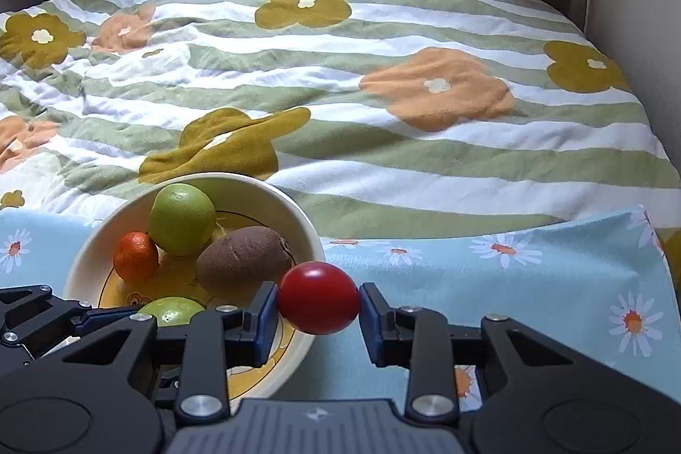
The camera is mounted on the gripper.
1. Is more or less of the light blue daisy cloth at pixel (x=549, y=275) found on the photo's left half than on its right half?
less
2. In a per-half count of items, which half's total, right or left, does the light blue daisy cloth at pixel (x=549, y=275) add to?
right
